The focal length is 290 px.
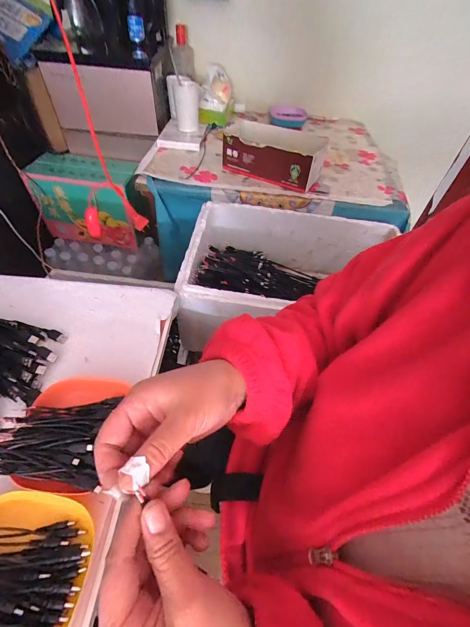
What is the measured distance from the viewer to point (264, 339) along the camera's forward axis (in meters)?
0.271

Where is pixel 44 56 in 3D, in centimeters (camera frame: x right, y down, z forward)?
(-50.2, -67.8, 77.4)

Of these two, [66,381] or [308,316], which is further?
[66,381]

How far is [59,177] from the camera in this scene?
881mm

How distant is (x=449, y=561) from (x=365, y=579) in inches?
1.93

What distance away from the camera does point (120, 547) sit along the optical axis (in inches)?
6.84

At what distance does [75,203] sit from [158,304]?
0.648m

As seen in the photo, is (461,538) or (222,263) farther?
(222,263)

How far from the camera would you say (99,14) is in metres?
0.835

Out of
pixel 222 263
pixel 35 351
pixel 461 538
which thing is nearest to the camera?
pixel 461 538

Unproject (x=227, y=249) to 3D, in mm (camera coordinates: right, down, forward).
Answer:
(-23, -188, 863)

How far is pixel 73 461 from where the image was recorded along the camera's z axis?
0.330m

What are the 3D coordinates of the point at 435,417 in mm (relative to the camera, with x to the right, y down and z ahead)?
(125, 65, 183)

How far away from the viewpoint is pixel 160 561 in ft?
0.579

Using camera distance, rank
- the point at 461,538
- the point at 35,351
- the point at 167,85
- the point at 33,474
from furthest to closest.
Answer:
the point at 167,85 → the point at 35,351 → the point at 33,474 → the point at 461,538

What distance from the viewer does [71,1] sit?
2.625 feet

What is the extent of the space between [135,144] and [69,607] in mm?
1061

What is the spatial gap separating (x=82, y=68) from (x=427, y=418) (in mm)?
1072

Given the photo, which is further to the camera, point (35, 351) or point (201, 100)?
point (201, 100)

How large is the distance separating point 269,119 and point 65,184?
0.712 m

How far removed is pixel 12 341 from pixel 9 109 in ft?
2.475

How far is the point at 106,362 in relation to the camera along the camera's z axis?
449 millimetres

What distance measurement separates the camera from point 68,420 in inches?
14.33
